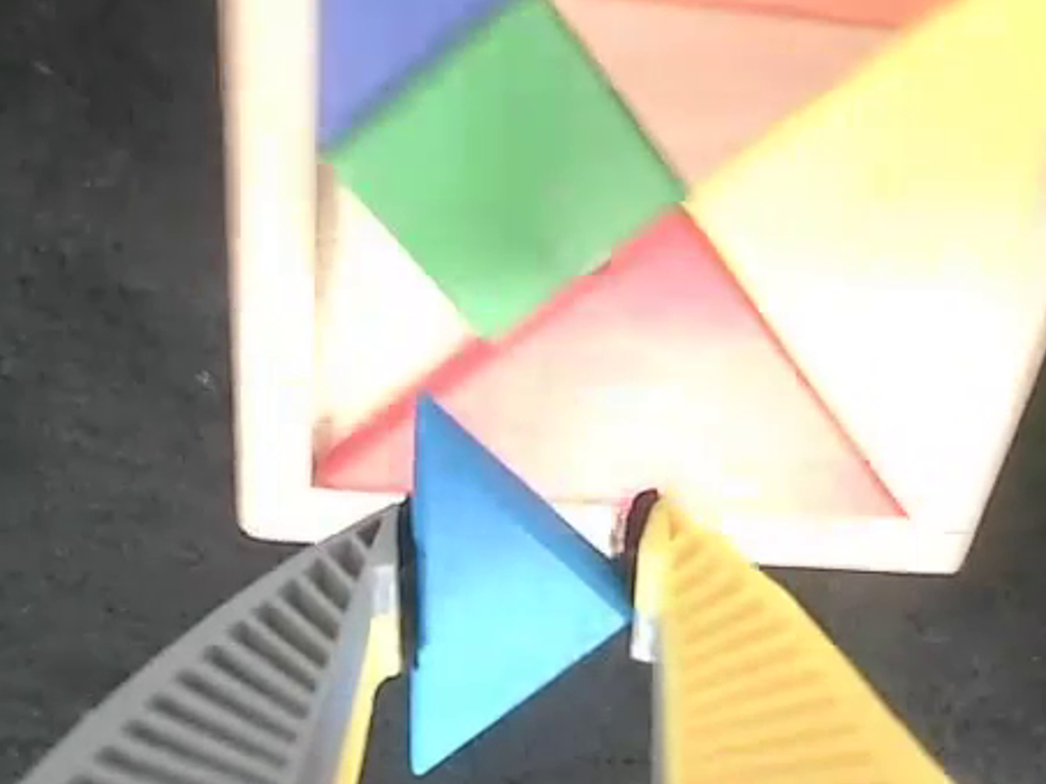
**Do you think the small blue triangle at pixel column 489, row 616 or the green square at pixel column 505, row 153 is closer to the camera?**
the small blue triangle

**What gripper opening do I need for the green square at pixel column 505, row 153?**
1.4 inches

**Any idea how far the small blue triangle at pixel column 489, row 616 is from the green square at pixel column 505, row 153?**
2.5 inches

